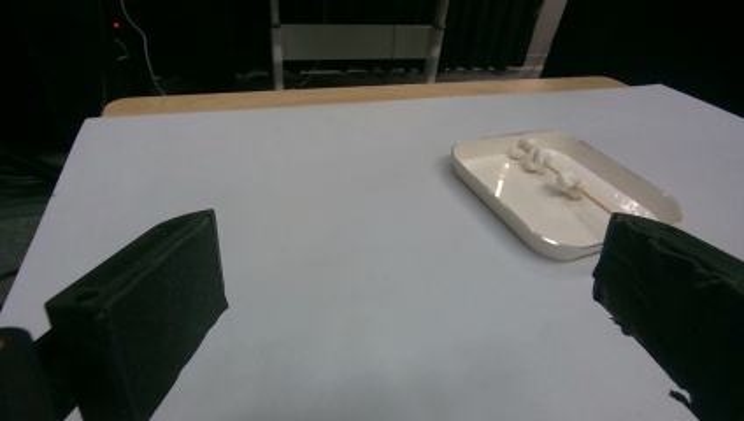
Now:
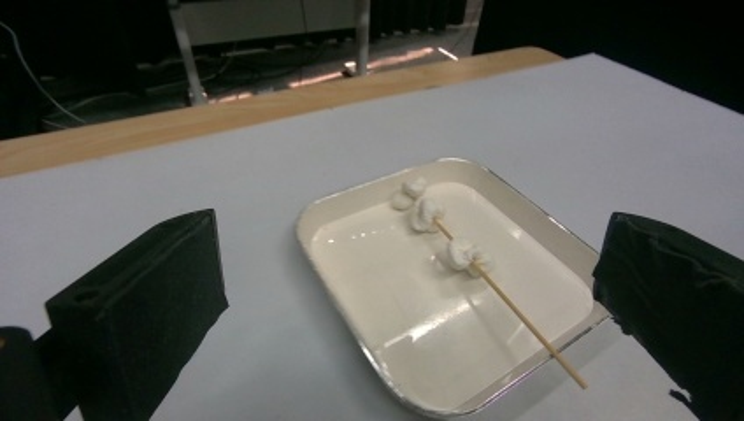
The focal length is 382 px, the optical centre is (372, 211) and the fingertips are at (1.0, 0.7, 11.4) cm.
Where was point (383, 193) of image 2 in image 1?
[503, 147]
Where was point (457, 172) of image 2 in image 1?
[555, 142]
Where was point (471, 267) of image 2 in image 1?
[573, 190]
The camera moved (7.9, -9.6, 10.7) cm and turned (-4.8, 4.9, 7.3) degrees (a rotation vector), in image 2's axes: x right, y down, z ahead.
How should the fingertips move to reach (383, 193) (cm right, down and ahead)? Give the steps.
Same point in image 1: (503, 147)
Lens distortion: small
With the camera's turn undone = (503, 147) rotated by (4.8, -4.9, -7.3) degrees = (459, 101)
Parallax in y = 101 - 193 = -92 px
Pixels from centre = 101 - 211 = -110 px
Depth = (focal length * move down - pixels from centre * move ahead) / parallax = (382 * (-9.6) - (-110) * 10.7) / (-92) = (-3667.2 - (-1177)) / (-92) = -2490.2 / (-92) = 27.1 cm
Right of the camera = (x - centre x) * depth / focal length = (383 - 372) * 27.1 / 382 = 0.8 cm
Down from the camera = (y - centre y) * depth / focal length = (193 - 211) * 27.1 / 382 = -1.3 cm
From the fingertips = (right, down, depth) - fingertips = (0.8, -1.3, 27.1) - (1.0, 0.7, 11.4) = (-0.2, -2.0, 15.7) cm
Is that point where the fingertips would close? no
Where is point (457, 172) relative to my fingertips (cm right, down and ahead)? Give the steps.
Same point in image 1: (555, 142)
Lens distortion: small
With the camera's turn undone = (555, 142) rotated by (4.8, -4.9, -7.3) degrees = (508, 91)
Parallax in y = 91 - 172 = -81 px
Pixels from centre = 91 - 211 = -120 px
Depth = (focal length * move down - pixels from centre * move ahead) / parallax = (382 * (-9.6) - (-120) * 10.7) / (-81) = (-3667.2 - (-1284)) / (-81) = -2383.2 / (-81) = 29.4 cm
Right of the camera = (x - centre x) * depth / focal length = (457 - 372) * 29.4 / 382 = 6.5 cm
Down from the camera = (y - centre y) * depth / focal length = (172 - 211) * 29.4 / 382 = -3.0 cm
From the fingertips = (right, down, depth) - fingertips = (6.5, -3.0, 29.4) - (1.0, 0.7, 11.4) = (5.5, -3.7, 18.0) cm
Is that point where the fingertips would close? no
